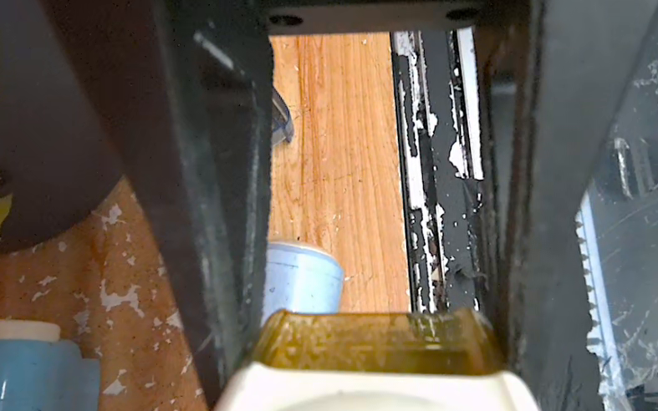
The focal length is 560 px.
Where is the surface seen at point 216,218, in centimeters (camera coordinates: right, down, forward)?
(-1.8, 0.2, 9.3)

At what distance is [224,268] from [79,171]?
0.936ft

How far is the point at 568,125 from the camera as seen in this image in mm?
78

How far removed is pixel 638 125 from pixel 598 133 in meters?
0.37

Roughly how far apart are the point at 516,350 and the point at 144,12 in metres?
0.07

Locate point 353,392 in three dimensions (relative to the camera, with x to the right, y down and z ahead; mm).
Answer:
(4, 23, 73)

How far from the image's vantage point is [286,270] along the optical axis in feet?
0.94

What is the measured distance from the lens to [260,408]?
0.241 feet

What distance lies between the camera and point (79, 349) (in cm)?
36.4

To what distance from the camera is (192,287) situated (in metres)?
0.09

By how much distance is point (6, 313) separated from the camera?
1.221 ft

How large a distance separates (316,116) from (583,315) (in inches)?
8.77

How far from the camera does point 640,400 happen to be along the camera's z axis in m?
0.34

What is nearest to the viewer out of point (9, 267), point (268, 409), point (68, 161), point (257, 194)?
point (268, 409)

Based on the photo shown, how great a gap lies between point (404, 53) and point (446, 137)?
7.1 centimetres

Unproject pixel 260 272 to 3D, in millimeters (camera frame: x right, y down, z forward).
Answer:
(-13, 12, 109)

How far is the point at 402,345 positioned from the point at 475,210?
0.31 m

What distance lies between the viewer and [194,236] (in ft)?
0.30

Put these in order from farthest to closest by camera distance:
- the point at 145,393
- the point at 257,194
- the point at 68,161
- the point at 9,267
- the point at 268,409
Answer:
the point at 9,267, the point at 145,393, the point at 68,161, the point at 257,194, the point at 268,409

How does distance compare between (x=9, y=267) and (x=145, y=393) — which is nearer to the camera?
(x=145, y=393)

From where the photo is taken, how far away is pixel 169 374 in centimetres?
35.8

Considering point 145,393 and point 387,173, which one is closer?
point 145,393

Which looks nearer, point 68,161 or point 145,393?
point 68,161
